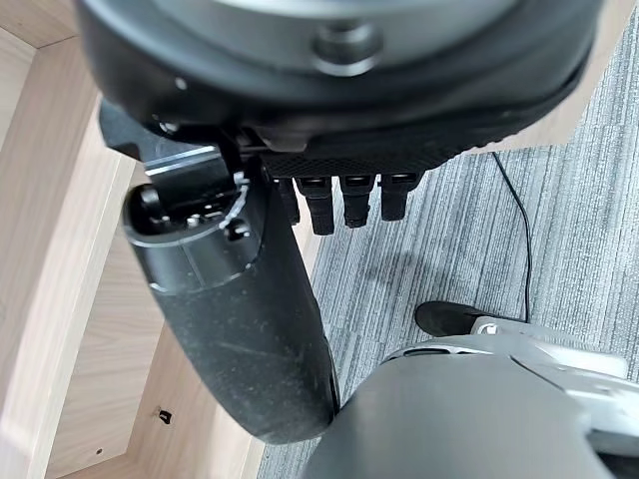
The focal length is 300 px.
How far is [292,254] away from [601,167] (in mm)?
690

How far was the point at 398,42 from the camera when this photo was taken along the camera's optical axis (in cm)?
4.1

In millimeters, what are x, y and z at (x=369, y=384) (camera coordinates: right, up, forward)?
(31, -82, 184)

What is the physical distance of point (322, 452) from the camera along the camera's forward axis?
3.87 inches

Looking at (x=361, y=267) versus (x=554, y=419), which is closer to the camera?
(x=554, y=419)

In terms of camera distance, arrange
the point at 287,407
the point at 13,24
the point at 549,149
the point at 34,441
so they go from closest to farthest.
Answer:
the point at 287,407, the point at 34,441, the point at 13,24, the point at 549,149

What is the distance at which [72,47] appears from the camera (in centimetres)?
41.0

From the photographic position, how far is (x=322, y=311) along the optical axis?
69.5cm

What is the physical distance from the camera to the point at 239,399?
81 millimetres

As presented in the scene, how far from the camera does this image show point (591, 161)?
20.96 inches

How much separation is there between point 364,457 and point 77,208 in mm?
400

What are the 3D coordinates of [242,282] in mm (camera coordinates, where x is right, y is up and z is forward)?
(-16, -7, 63)

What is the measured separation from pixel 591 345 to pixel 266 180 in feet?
2.110

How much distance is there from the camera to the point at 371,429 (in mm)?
138

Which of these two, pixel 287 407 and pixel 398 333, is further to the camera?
pixel 398 333

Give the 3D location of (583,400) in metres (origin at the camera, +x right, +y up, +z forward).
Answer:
(0.093, -0.053, 0.105)

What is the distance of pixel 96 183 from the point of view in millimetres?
337

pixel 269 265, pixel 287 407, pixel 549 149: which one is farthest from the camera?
pixel 549 149

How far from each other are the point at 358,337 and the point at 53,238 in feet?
1.748

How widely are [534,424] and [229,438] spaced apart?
0.691 m

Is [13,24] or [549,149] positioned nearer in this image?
[13,24]

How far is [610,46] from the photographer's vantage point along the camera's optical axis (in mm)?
297

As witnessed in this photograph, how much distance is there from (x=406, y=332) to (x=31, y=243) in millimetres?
607
